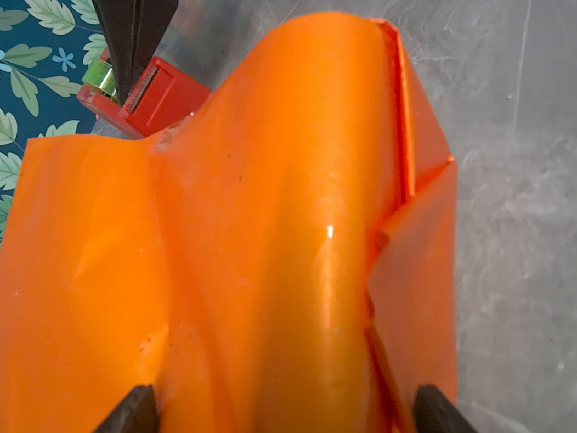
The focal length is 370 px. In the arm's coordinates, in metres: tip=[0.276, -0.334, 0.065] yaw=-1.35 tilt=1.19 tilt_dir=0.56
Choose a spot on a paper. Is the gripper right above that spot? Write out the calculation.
Paper: at (238, 235)
Spot straight below the gripper: (284, 410)
Error right in the image ≈ 0.010 m (measured in the arm's xy plane; from this camera angle, the point appears left of the landing spot)
Error up in the image ≈ 0.032 m
Image right, in the arm's axes = (cos(yaw), sin(yaw)) = (cos(-1.35), sin(-1.35)) = (0.219, -0.976)
Image up, in the arm's axes = (-sin(yaw), cos(yaw)) = (0.976, 0.219)
Move = error right × image right + error up × image up = 0.010 × (0.219, -0.976) + 0.032 × (0.976, 0.219) = (0.033, -0.003) m
Goal = tip + move = (0.276, -0.334) + (0.033, -0.003) = (0.309, -0.337) m
Distance to move = √(0.033² + (-0.003)²) = 0.033 m
Lined up (within 0.02 m)? 0.033 ≥ 0.02, so no
